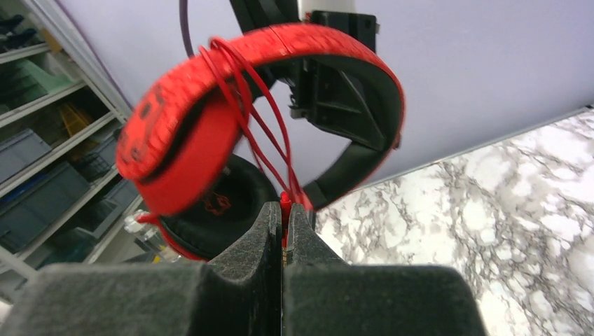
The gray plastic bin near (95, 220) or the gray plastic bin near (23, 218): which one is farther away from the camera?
gray plastic bin near (95, 220)
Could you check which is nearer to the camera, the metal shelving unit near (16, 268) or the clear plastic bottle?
clear plastic bottle
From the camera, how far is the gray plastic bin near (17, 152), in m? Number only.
1.794
